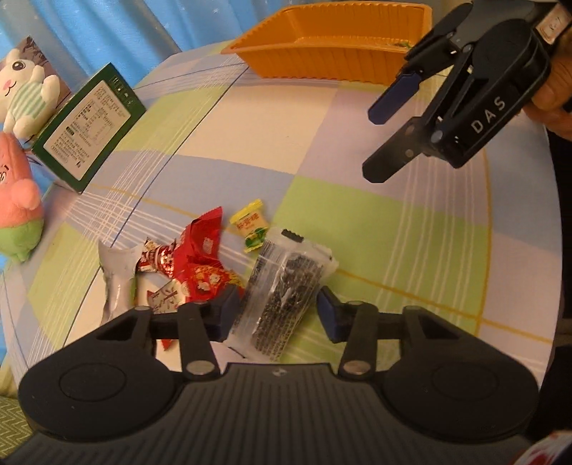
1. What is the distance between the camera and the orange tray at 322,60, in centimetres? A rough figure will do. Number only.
27
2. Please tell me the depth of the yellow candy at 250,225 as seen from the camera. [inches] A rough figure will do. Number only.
8
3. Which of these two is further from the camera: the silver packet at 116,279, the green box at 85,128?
green box
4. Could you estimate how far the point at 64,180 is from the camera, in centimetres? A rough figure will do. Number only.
32
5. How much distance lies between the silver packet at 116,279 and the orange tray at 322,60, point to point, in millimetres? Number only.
324
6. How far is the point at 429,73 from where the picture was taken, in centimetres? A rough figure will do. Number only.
15
